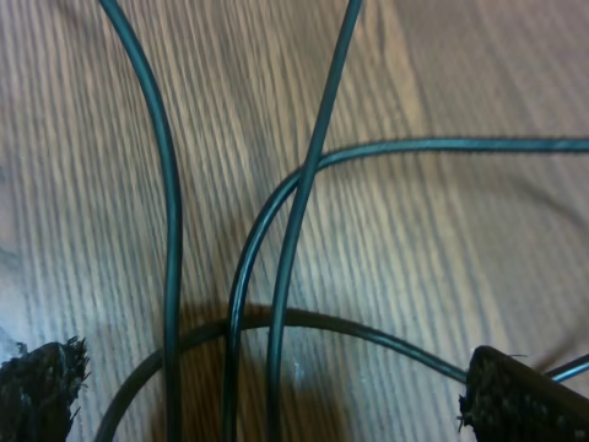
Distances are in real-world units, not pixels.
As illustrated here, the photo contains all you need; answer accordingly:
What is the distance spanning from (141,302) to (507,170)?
0.514 ft

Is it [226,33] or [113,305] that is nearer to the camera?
[113,305]

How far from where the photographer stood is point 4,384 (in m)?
0.07

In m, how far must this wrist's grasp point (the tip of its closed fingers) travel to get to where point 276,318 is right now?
0.04

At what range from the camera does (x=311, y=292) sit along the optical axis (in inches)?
5.77

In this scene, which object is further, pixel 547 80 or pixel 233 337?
pixel 547 80

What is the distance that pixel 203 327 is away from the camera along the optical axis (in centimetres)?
13.6

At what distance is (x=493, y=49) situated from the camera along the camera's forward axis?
184 millimetres

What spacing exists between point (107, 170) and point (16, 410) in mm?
88

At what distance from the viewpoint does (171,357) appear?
5.13 inches

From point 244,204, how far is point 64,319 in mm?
72

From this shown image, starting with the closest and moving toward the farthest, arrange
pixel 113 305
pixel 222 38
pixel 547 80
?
pixel 113 305 → pixel 222 38 → pixel 547 80

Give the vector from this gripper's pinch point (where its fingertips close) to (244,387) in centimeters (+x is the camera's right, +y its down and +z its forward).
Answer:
(-1.3, 2.3, 4.1)

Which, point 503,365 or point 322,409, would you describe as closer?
point 503,365

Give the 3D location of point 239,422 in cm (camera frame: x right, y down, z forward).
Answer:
(-1.9, 6.8, 13.3)

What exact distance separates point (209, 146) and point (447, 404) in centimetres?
13.1

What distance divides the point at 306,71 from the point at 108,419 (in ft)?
0.48

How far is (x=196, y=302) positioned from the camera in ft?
0.45

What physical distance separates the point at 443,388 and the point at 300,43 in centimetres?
14.6

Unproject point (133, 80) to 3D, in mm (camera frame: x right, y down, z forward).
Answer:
(-61, -53, 146)

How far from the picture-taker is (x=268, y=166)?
0.497 feet

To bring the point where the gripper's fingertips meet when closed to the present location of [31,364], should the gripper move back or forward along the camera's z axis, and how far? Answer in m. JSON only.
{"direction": "back", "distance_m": 0.019}

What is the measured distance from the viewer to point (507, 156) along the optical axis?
17.5 cm

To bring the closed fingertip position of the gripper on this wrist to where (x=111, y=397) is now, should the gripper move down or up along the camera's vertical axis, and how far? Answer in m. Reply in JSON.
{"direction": "down", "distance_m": 0.023}

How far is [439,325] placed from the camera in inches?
6.09

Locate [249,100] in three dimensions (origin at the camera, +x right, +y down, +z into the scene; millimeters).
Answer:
(-18, -47, 155)

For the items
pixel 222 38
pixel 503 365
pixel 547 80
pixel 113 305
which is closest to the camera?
pixel 503 365
